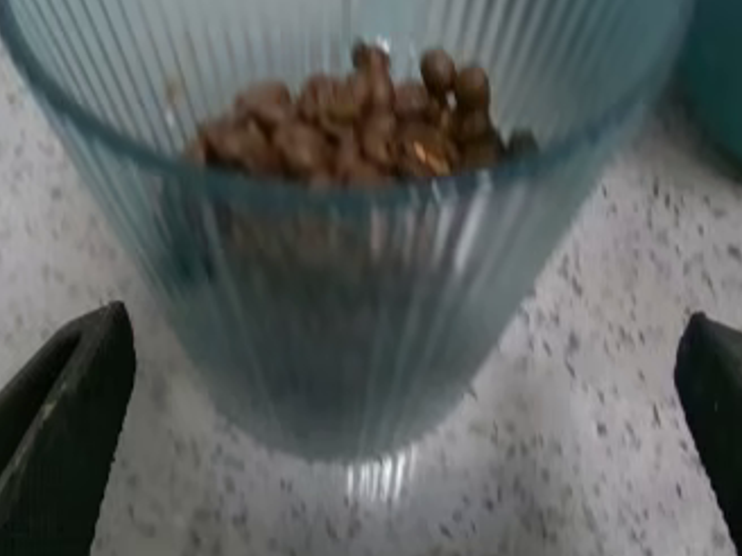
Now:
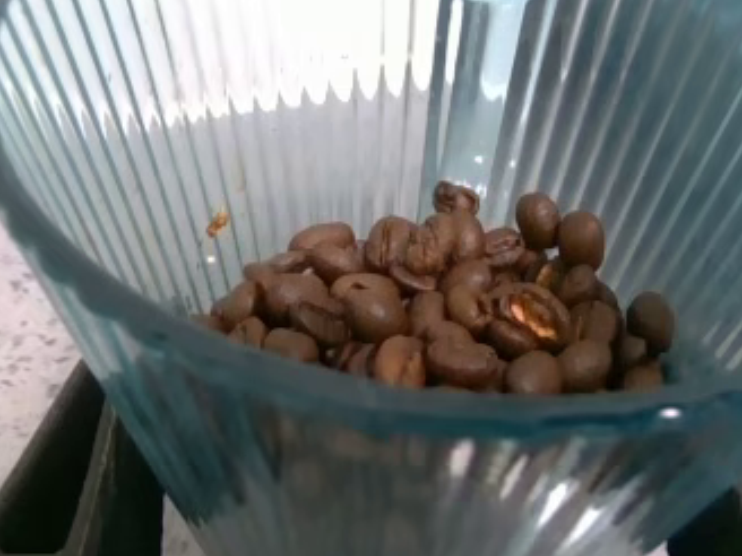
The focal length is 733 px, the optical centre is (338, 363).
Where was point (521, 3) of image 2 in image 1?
out of view
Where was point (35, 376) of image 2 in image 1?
[38, 182]
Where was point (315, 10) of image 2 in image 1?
out of view
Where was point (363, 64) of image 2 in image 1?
out of view
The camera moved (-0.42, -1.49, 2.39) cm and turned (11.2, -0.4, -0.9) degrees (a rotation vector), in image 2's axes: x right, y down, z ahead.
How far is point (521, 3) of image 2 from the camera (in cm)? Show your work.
In image 1: out of view, so can't triangulate
Estimated depth ≈ 12.3 cm
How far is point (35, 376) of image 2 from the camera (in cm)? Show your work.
In image 1: (38, 182)
Lens distortion: small
Corrected for the turn = (38, 182) rotated by (-11.2, 0.4, 0.9) degrees = (54, 325)
Disparity in y = 325 - 376 = -51 px
Pixels from centre = 325 - 363 = -38 px
Depth = (focal length · move down - pixels from centre · move ahead) / disparity = (733 · (-1.49) - (-38) · 2.39) / (-51) = (-1092.17 - (-90.82)) / (-51) = -1001.35 / (-51) = 19.6 cm
